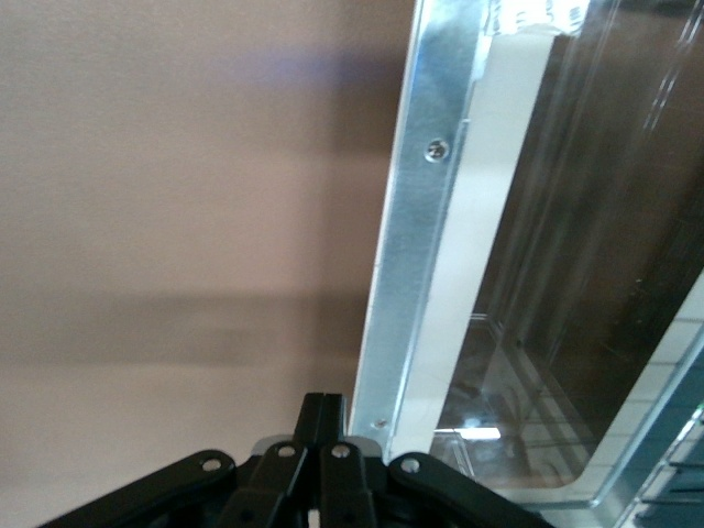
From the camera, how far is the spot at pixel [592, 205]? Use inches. 7.3
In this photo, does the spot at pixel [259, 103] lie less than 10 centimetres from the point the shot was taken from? no
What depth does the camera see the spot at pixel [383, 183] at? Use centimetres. 16.9
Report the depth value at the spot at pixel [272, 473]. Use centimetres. 9.7
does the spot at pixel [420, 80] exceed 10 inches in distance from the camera no
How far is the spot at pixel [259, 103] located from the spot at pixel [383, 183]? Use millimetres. 55
